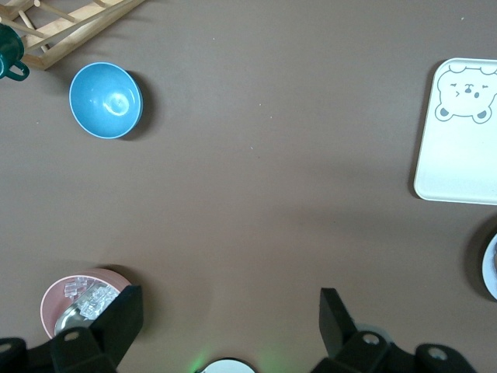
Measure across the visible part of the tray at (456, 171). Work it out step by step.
Physical size ≈ 27.3 cm
Opposite edges: (455, 58), (455, 201)
Apparent size = 201 − 58 = 143 px
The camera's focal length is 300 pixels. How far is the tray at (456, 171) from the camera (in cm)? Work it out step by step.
Distance from the camera = focal length × physical size ÷ apparent size = 300 × 27.3 ÷ 143 = 57.3 cm
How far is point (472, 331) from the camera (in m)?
0.667
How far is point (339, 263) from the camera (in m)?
0.649
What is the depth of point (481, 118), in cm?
56.8
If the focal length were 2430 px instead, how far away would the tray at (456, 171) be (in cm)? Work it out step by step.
Distance from the camera = focal length × physical size ÷ apparent size = 2430 × 27.3 ÷ 143 = 463.9 cm
